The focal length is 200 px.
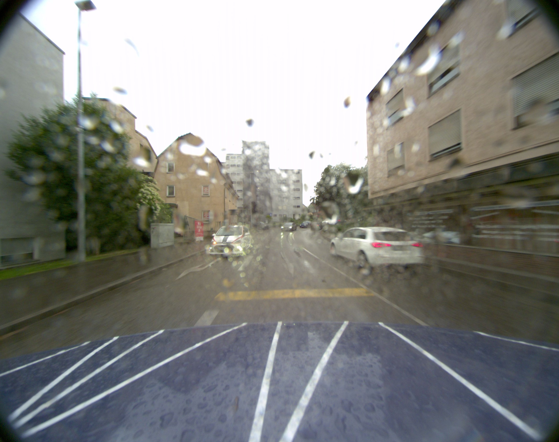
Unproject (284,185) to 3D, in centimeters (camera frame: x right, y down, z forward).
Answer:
(143, -1203, 6302)

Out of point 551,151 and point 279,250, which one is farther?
point 279,250

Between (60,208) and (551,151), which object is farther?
(60,208)

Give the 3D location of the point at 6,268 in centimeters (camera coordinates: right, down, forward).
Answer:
(-1148, 189, 823)

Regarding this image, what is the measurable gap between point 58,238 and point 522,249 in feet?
64.7

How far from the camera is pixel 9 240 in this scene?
8374 mm

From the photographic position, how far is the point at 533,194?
17.3 feet

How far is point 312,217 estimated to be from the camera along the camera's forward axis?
66.4 meters

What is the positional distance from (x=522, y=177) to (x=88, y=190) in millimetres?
16266

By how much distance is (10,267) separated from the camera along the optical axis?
8.33 m

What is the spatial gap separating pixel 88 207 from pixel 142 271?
5540mm

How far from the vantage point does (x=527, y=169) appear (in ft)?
17.3

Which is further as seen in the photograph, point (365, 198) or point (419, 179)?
point (365, 198)

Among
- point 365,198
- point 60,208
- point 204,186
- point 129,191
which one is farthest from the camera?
point 365,198

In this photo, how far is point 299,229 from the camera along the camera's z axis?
38.2 metres

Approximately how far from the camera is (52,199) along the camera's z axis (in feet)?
27.6

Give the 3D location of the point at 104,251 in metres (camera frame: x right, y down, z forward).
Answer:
(-10.90, 1.77, 12.17)

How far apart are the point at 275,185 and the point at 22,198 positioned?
5480 centimetres

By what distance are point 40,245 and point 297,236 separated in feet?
63.5

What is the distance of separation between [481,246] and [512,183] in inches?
106

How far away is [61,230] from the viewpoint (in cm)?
1054

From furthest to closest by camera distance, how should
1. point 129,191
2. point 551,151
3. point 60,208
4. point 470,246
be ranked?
point 129,191
point 60,208
point 470,246
point 551,151

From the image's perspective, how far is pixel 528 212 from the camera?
5880 millimetres
